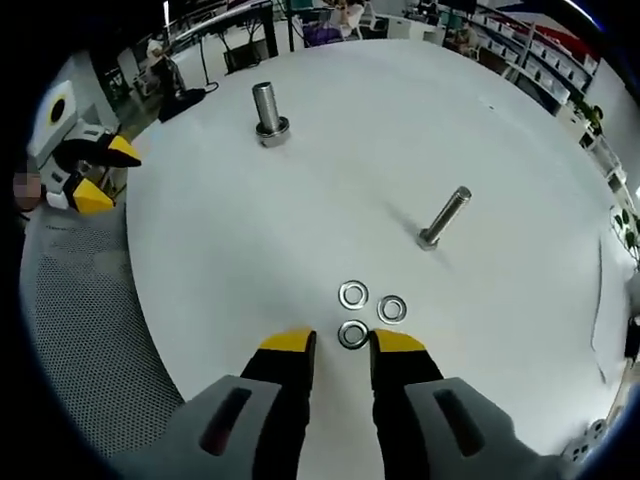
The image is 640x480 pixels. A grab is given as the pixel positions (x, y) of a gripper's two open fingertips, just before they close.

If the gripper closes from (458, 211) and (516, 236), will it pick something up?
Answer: No

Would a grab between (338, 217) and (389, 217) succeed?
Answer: No

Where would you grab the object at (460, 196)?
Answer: [[423, 219], [462, 219]]

